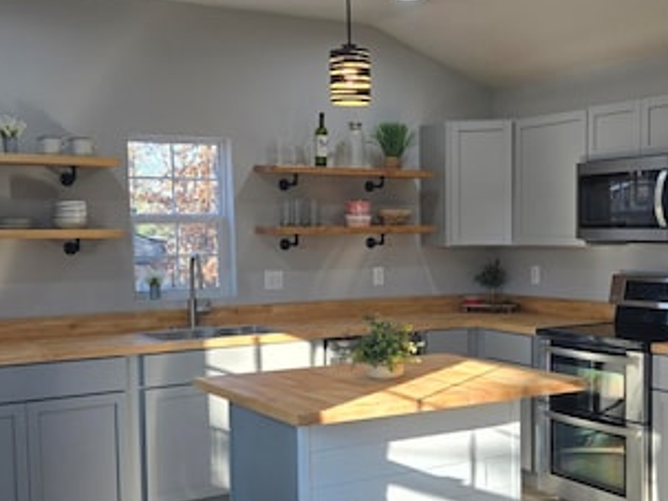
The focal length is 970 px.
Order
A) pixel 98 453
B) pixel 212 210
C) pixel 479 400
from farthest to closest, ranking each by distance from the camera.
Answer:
pixel 212 210, pixel 98 453, pixel 479 400

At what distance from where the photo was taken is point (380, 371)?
3380mm

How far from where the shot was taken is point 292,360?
4960 millimetres

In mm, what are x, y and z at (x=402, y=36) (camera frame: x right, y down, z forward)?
(421, -1293, 6013)

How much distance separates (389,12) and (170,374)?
2.42 meters

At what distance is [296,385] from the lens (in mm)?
3344

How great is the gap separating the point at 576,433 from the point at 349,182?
208cm

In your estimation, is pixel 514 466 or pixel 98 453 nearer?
pixel 514 466

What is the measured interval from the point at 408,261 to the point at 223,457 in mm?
1937

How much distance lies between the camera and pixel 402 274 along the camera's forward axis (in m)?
6.12

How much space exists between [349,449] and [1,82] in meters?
2.85

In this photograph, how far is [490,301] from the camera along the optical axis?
618cm

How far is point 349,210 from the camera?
18.9 feet

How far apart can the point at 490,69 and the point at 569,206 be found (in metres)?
1.20

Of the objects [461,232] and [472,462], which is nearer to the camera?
[472,462]

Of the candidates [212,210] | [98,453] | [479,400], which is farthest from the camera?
[212,210]

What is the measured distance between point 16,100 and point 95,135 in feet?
1.37

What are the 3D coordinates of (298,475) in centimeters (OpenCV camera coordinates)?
(-11, 71, 305)

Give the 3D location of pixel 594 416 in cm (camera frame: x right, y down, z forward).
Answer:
(128, 81, 468)

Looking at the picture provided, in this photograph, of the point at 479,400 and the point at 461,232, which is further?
the point at 461,232

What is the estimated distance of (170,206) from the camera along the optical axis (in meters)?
5.43

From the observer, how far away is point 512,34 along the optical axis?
5540 millimetres

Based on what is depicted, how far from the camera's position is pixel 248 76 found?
5.57m
